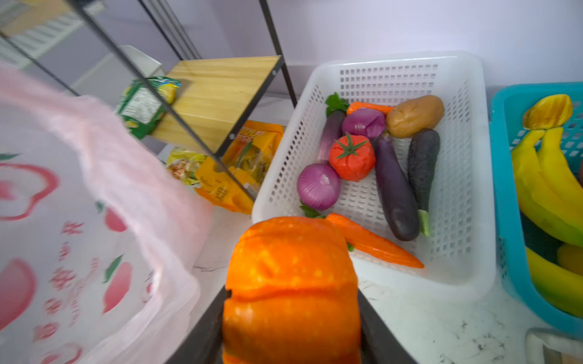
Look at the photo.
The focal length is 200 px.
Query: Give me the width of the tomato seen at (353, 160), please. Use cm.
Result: The width across the tomato seen at (353, 160) works out to 7.0 cm.
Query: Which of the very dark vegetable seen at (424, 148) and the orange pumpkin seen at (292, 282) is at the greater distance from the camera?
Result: Measured from the camera, the farther of the very dark vegetable seen at (424, 148) and the orange pumpkin seen at (292, 282) is the very dark vegetable.
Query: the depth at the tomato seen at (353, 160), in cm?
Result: From where the picture was taken, the tomato seen at (353, 160) is about 32.5 cm away.
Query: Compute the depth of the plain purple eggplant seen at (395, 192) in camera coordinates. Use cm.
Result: In this image, the depth of the plain purple eggplant seen at (395, 192) is roughly 29.2 cm.
